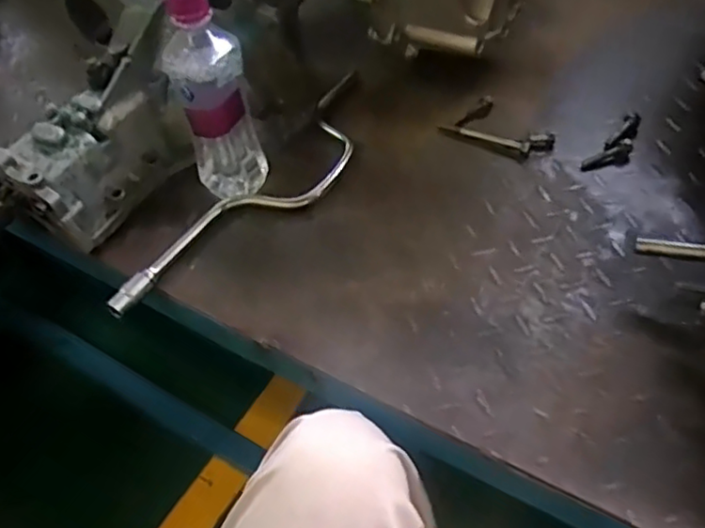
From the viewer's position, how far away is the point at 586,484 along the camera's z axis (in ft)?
1.361

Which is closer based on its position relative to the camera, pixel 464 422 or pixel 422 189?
pixel 464 422

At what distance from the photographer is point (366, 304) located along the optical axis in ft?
1.731

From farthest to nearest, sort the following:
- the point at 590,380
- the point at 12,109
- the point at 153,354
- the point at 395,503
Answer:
1. the point at 153,354
2. the point at 12,109
3. the point at 590,380
4. the point at 395,503

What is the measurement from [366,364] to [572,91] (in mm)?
418

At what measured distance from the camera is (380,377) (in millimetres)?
481

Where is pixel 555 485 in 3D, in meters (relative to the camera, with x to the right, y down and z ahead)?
(0.134, 0.146, 0.419)

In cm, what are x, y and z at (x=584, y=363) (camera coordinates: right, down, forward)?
(17.6, 7.5, 48.3)

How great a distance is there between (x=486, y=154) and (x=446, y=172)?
0.161 ft

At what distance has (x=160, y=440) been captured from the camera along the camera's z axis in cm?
153.2

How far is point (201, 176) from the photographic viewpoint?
63.8 centimetres

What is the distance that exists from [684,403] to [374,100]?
0.449 meters

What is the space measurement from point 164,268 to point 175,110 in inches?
7.19

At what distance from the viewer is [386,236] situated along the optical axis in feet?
1.903

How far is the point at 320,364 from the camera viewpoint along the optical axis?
48.9cm

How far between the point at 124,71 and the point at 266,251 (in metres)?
0.230

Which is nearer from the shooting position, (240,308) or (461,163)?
(240,308)

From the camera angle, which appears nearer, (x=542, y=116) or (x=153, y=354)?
(x=542, y=116)

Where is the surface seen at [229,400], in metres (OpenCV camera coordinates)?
(-0.299, 0.333, 1.550)

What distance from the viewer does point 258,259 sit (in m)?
0.581

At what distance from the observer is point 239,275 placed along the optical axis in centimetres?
57.0

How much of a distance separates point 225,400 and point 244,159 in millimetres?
1044

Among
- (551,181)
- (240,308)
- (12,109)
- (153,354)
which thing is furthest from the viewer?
(153,354)
